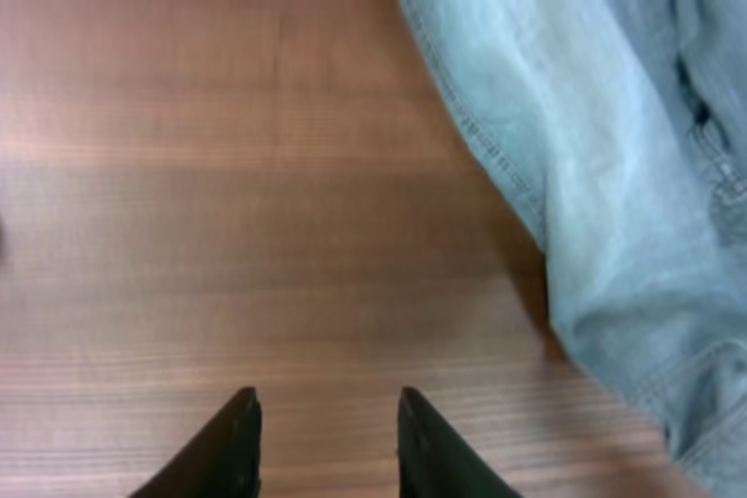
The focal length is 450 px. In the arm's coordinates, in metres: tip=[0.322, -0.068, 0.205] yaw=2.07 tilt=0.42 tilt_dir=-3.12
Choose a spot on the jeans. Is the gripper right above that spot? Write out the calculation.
Jeans: pixel (659, 303)
Spot straight below the gripper: (268, 272)
Error right in the picture ≈ 0.278 m
Error up in the picture ≈ -0.022 m
Picture right, in the arm's axes = (cos(yaw), sin(yaw)) = (cos(2.07), sin(2.07)) = (-0.479, 0.878)
Picture up, in the arm's axes = (-sin(yaw), cos(yaw)) = (-0.878, -0.479)
Move = error right · picture right + error up · picture up = 0.278 · (-0.479, 0.878) + (-0.022) · (-0.878, -0.479) = (-0.114, 0.255) m
Goal = tip + move = (0.322, -0.068) + (-0.114, 0.255) = (0.208, 0.187) m
Length of the move = √((-0.114)² + 0.255²) = 0.279 m
Lined up (within 0.02 m)? 0.279 ≥ 0.02, so no
